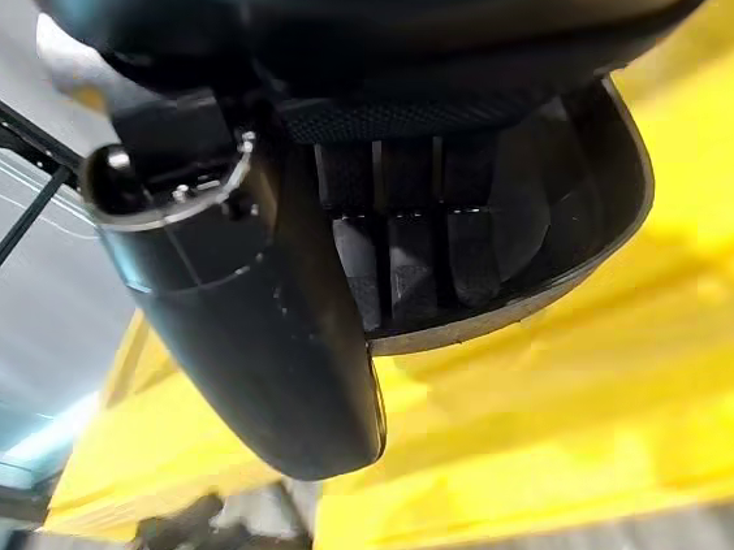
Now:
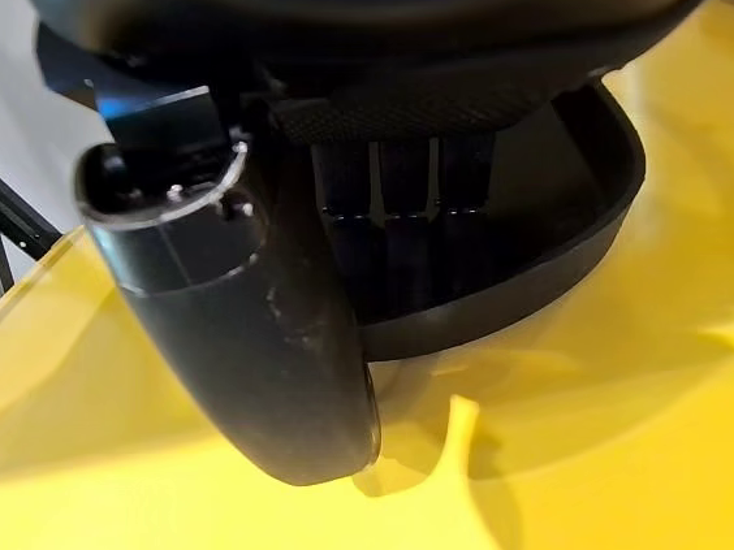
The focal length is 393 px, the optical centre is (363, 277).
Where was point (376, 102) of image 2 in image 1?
on the gripper
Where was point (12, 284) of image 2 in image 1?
hidden
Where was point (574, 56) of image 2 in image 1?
on the gripper
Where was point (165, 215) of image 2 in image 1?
on the gripper
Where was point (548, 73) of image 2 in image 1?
on the gripper
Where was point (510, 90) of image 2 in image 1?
on the gripper
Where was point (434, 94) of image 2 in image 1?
on the gripper
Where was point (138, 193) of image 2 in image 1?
on the gripper
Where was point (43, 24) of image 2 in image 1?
on the gripper
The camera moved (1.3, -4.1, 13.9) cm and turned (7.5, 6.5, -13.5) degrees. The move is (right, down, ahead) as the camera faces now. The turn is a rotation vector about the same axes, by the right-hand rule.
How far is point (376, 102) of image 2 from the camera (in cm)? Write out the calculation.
Match in image 1: it moves with the camera, so can't triangulate
Depth by eye: about 6.1 cm
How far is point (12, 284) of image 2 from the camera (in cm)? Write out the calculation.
Match in image 1: hidden, so can't triangulate
Depth by eye: about 51.9 cm
